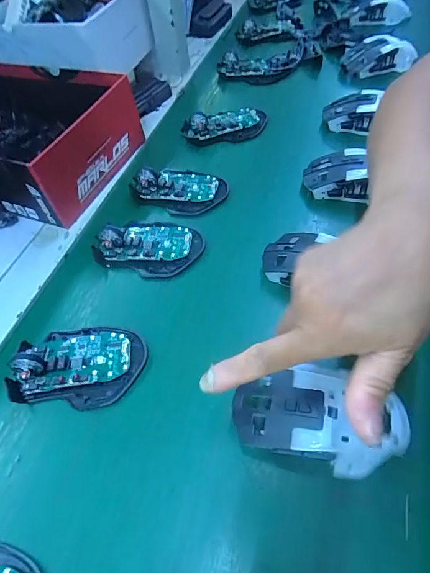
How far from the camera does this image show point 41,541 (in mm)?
252

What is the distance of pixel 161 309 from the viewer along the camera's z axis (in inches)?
14.07

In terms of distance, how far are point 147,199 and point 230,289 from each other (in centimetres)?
16.2

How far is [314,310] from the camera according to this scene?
0.637 feet

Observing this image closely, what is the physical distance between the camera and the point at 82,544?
0.252 m

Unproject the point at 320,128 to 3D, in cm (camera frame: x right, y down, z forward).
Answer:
(14.2, -21.3, 49.7)

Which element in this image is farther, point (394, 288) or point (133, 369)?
point (133, 369)

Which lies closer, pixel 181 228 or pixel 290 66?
pixel 181 228

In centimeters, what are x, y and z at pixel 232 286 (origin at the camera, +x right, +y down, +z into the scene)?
(1.7, 0.0, 36.6)

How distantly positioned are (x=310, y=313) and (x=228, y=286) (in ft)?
0.577

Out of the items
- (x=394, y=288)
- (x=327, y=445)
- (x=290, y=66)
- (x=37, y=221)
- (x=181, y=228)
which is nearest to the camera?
(x=394, y=288)

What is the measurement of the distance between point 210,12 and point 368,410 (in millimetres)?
782

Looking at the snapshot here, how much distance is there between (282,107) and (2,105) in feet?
1.313

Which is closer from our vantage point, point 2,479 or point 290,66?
point 2,479

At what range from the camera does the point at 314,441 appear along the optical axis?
236 mm

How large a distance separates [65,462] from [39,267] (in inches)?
8.32

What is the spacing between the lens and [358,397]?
183mm

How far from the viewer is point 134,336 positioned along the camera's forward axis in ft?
1.101

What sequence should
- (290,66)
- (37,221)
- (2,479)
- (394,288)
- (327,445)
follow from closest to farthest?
1. (394,288)
2. (327,445)
3. (2,479)
4. (37,221)
5. (290,66)

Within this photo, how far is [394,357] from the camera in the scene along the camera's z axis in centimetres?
19.0

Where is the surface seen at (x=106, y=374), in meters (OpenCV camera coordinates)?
(-0.091, 0.075, 0.311)

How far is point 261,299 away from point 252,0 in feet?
2.333

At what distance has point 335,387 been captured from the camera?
0.250 meters
